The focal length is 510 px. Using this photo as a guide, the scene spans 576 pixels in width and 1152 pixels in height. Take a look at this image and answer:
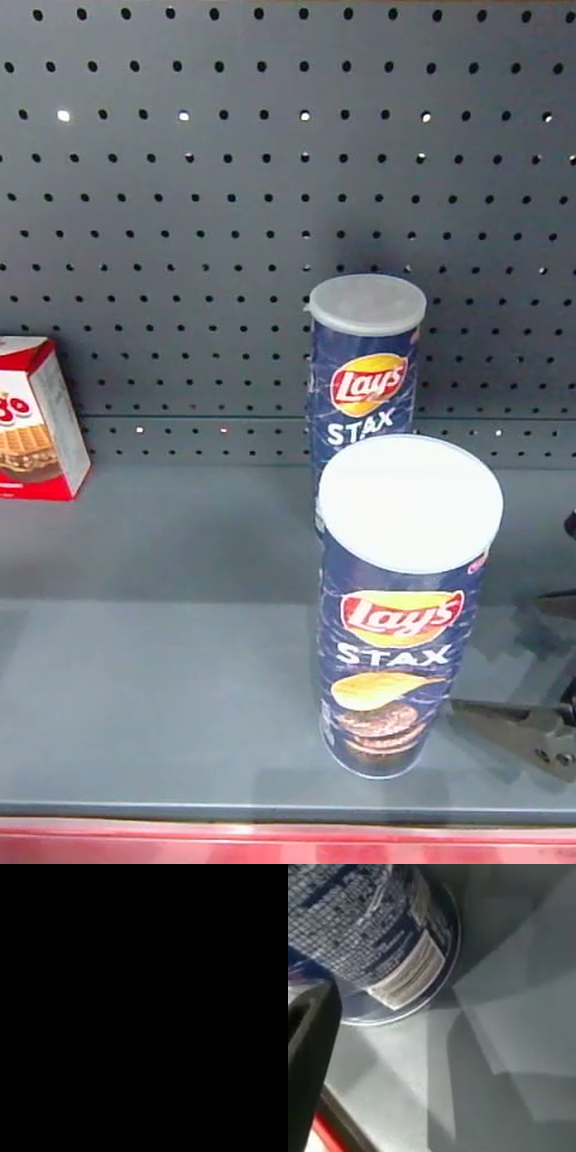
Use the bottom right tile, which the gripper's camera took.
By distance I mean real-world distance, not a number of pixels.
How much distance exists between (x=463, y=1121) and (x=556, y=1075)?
0.128ft

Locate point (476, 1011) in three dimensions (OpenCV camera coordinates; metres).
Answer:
(0.018, 0.001, 0.196)

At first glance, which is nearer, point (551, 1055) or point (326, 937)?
point (326, 937)

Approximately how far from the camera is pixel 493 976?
19.7cm

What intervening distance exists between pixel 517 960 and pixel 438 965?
0.032m

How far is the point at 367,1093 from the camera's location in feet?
0.668

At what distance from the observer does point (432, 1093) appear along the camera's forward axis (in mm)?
196

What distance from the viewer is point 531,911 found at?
19.8cm

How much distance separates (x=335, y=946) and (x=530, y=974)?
0.085 meters

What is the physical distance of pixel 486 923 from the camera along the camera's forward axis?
20.2 centimetres

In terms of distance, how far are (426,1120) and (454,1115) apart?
0.011 metres

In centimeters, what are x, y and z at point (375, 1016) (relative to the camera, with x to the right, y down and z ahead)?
(-2.0, 0.3, 19.0)

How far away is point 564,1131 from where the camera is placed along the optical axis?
0.581ft

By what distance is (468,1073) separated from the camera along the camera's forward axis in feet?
0.631

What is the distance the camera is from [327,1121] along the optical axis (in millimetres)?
205

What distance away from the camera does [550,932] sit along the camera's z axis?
19.4 cm

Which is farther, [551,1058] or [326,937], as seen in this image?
[551,1058]

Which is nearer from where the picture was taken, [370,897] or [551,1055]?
[370,897]

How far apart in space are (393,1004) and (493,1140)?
0.062 meters

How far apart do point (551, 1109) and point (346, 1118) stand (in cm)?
8.1

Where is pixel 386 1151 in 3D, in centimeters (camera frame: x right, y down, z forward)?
(-1.7, 5.5, 19.7)
